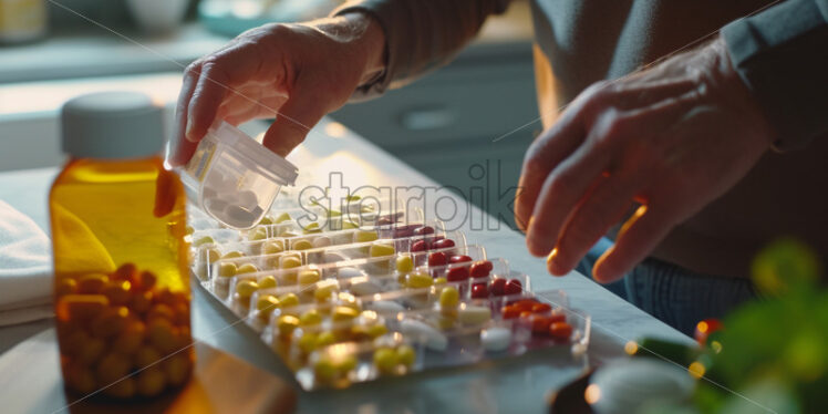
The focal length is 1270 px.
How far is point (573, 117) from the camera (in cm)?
48.6
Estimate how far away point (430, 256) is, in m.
0.578
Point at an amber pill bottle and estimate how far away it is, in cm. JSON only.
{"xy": [120, 251], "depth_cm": 47.4}
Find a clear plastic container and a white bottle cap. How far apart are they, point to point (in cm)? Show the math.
Clear plastic container: pixel (236, 176), depth: about 55.8 cm
White bottle cap: pixel (112, 125), depth: about 44.0 cm
Offset in the image plane: about 3.1 cm
Depth offset = 55.8 - 44.0 = 11.8 cm
Total distance = sqrt(offset in the image plane^2 + depth offset^2) = sqrt(3.1^2 + 11.8^2) = 12.2 cm
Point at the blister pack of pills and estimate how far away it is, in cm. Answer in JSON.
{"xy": [376, 291], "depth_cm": 54.7}
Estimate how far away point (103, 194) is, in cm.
46.6
